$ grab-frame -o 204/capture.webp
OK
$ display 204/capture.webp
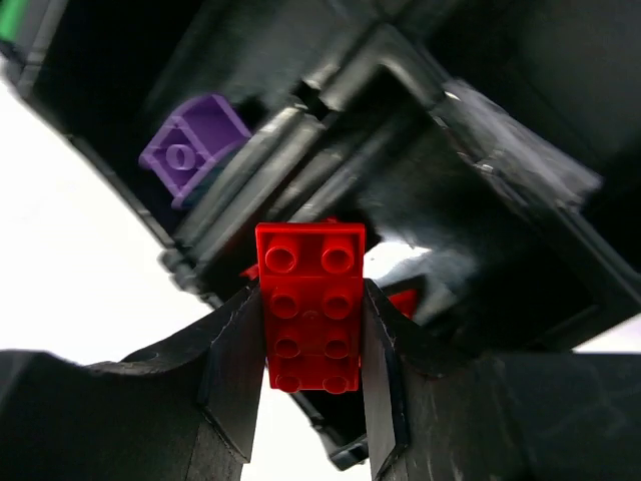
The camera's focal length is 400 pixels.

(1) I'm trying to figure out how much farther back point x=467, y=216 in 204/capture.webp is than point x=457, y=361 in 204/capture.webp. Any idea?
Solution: 0.130 m.
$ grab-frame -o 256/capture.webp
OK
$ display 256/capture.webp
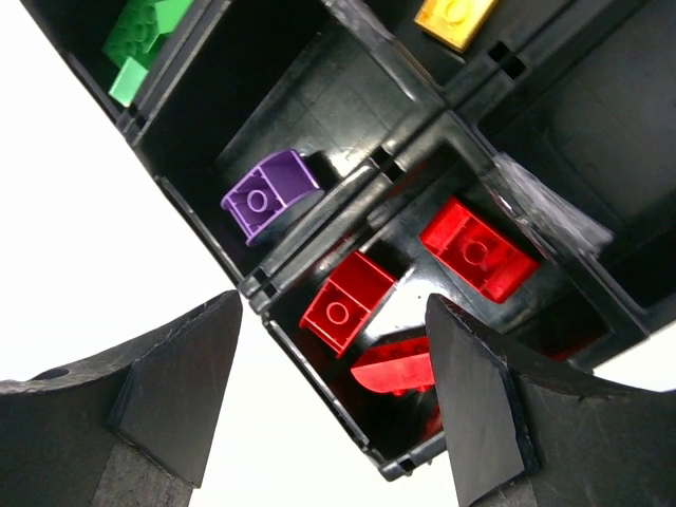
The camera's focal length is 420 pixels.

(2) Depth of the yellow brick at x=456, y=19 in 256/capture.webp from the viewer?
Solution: 0.232 m.
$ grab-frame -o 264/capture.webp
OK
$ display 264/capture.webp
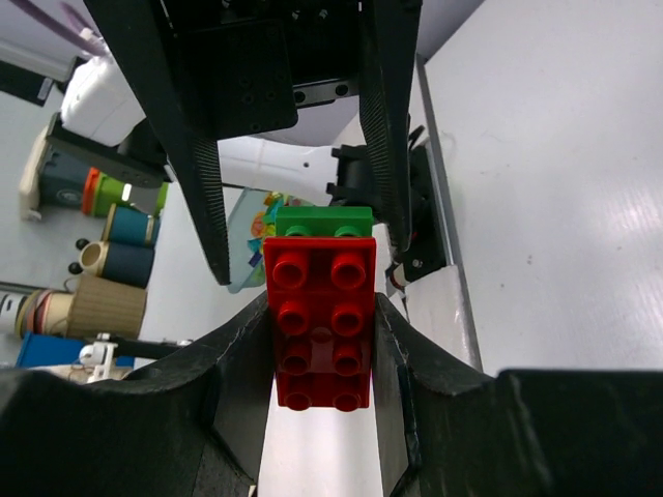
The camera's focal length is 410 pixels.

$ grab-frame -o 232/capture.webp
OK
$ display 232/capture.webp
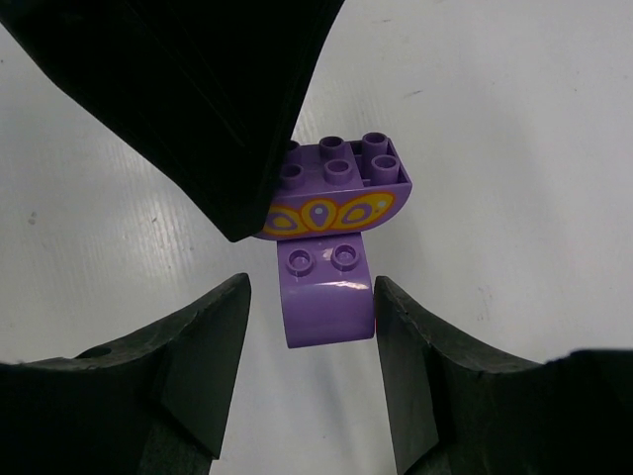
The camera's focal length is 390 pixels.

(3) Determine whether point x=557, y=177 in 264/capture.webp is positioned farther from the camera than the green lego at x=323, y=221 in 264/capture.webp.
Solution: Yes.
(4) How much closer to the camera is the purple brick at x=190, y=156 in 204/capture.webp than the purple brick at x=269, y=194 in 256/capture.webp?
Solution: 0.053 m.
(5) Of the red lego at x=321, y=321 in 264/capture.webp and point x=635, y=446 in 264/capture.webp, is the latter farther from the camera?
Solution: No.
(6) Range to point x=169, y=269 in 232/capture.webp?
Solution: 0.277 m.
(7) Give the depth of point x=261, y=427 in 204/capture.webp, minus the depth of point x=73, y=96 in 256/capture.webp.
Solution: -0.061 m.
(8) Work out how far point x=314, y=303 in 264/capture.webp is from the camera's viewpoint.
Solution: 0.122 m.
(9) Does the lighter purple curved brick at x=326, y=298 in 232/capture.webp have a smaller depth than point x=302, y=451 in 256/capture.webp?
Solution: Yes.
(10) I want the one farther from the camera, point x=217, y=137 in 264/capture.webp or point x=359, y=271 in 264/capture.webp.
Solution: Point x=217, y=137 in 264/capture.webp.
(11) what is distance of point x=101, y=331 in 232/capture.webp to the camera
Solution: 0.269 m.
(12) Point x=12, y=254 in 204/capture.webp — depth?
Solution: 0.335 m.
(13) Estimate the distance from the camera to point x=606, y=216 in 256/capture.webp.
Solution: 0.229 m.
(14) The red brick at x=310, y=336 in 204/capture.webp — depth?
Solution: 0.132 m.
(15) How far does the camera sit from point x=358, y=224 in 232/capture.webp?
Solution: 0.132 m.
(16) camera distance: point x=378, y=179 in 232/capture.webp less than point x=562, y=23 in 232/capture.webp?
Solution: Yes.
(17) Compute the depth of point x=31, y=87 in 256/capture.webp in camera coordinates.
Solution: 0.364 m.
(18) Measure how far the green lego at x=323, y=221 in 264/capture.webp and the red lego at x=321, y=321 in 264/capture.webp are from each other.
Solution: 0.032 m.
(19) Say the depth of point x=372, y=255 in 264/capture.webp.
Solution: 0.118 m.
